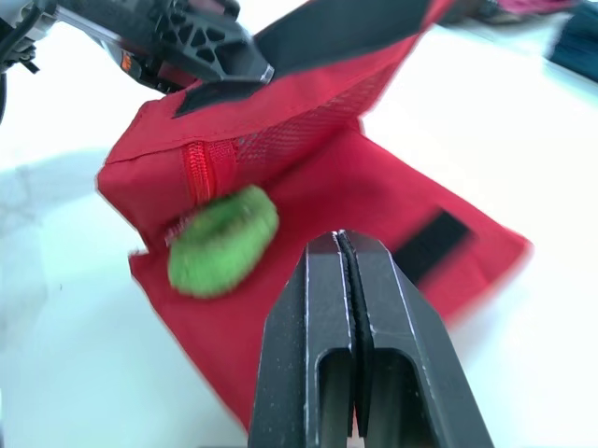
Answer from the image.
Q: How far is pixel (183, 333) from me, looking through this camera?
A: Estimated at 178 millimeters.
Q: How far is pixel (238, 103) from me, looking through this camera?
A: Estimated at 157 millimeters.
Q: How far is pixel (366, 273) from me, looking through this camera?
A: Estimated at 69 millimeters.
Q: How far is pixel (65, 302) from me, looking through this camera?
A: Estimated at 237 millimeters.
Q: How far is pixel (203, 154) from me, looking through this camera?
A: Estimated at 155 millimeters.
Q: How far is pixel (92, 14) from me, looking through this camera?
A: Estimated at 181 millimeters.
Q: Using depth, how far is pixel (238, 103) from pixel (203, 154)?
A: Somewhere around 27 millimeters.
Q: What's the camera's distance to pixel (330, 285)?
A: It's 67 millimeters away.
